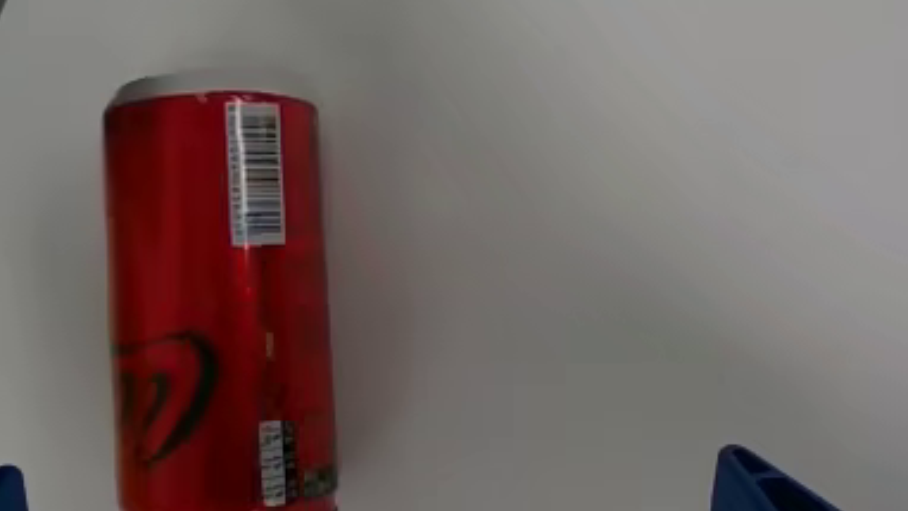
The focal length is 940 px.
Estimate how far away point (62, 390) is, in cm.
26.6
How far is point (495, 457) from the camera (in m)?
0.233
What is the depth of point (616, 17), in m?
0.232
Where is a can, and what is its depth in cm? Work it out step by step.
Position in the image: (222, 314)
Edge pixels: (111, 314), (329, 305)
Apparent span = sqrt((329 - 111)**2 + (314 - 305)**2) = 218 px
Physical span ~ 5.0 cm
Depth = focal length * physical span / apparent span = 940 * 5.0 / 218 = 21.6 cm
